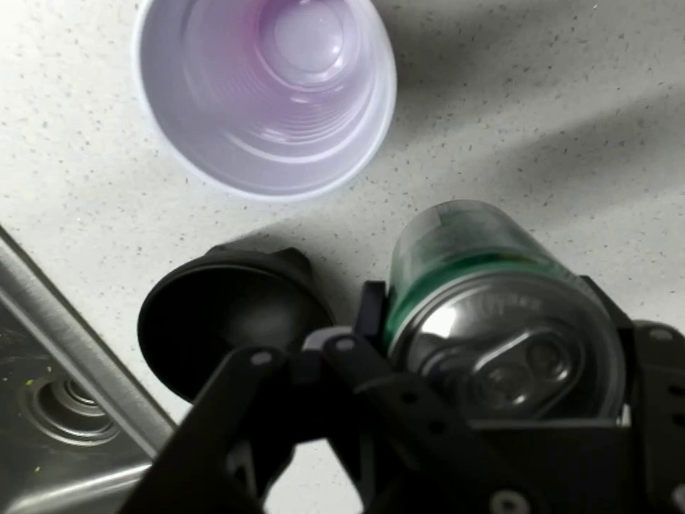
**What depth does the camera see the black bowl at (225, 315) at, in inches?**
approx. 12.8 inches

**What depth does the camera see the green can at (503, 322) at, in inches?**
approx. 4.7 inches

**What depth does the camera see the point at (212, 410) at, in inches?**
approx. 4.0 inches

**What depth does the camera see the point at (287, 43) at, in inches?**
approx. 10.8 inches

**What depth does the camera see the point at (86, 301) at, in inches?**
approx. 15.5 inches

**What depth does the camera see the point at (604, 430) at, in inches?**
approx. 3.7 inches

